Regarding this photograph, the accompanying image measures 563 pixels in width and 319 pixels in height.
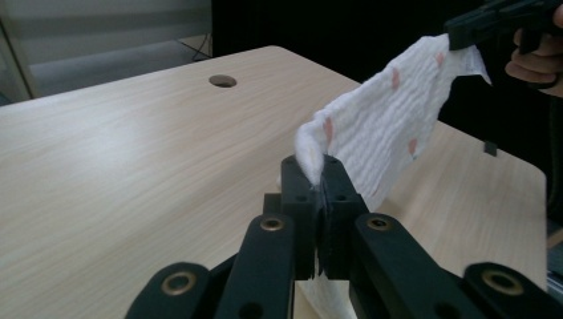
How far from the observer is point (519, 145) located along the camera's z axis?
2.263 feet

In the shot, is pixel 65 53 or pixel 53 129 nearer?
pixel 53 129

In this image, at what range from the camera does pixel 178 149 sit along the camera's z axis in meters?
0.356

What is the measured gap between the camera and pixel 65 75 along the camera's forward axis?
1574 mm

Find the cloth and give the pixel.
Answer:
(385,126)

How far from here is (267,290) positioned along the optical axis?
5.2 cm

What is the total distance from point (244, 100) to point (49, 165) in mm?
273

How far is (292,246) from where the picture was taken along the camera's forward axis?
0.064 m

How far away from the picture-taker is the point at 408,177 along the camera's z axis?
394mm

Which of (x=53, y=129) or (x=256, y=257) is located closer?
(x=256, y=257)

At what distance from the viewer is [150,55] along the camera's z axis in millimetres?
1979

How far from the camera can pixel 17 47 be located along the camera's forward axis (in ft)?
3.620

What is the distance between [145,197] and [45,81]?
5.503 ft

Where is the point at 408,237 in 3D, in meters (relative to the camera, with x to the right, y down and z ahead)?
(0.029, 0.018, 0.066)

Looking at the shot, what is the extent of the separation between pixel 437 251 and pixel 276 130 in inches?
9.96

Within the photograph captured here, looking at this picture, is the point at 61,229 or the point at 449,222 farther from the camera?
the point at 449,222

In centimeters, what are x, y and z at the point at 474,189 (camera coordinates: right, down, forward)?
(27.1, 4.2, 40.1)

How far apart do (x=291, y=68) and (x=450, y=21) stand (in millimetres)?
379
